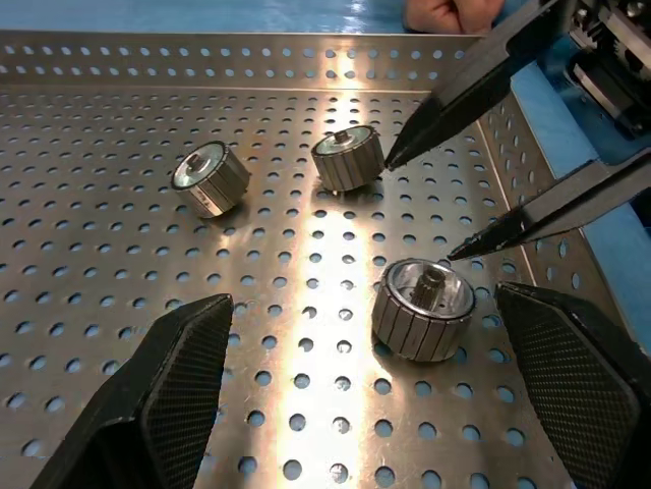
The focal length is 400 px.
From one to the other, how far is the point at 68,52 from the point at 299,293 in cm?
27.0

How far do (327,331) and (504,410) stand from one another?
70 mm

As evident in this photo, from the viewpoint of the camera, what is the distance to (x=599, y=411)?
0.065 m

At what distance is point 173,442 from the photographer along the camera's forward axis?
0.218 ft

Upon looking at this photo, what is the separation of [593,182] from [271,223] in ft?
0.459

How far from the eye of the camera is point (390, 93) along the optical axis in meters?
0.284

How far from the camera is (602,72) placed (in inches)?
4.70

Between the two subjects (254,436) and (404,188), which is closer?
(254,436)

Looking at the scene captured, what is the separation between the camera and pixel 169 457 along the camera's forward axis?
0.065m

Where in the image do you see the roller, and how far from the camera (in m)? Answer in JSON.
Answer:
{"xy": [422, 310], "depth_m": 0.137}

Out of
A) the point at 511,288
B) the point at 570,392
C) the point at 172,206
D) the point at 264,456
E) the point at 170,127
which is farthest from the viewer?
the point at 170,127

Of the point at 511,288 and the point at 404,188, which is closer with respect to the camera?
the point at 511,288

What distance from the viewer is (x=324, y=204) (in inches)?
8.37

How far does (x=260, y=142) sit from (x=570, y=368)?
213mm

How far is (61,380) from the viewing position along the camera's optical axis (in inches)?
6.00

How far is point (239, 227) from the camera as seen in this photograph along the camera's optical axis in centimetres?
20.3

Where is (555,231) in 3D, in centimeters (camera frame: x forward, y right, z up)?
(11.9, 6.9, 0.5)

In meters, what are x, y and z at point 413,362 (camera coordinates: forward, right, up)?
(0.153, 0.033, -0.044)
